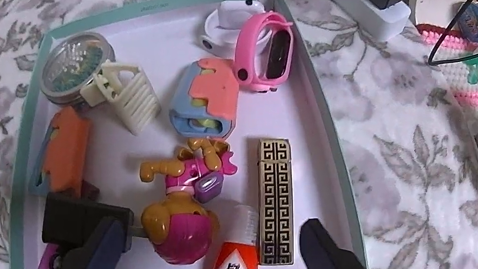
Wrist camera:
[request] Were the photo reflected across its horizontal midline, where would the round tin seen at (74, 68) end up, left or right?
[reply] left
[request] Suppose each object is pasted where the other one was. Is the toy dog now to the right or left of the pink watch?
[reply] right
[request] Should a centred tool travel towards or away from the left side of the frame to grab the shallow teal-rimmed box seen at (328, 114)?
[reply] away from
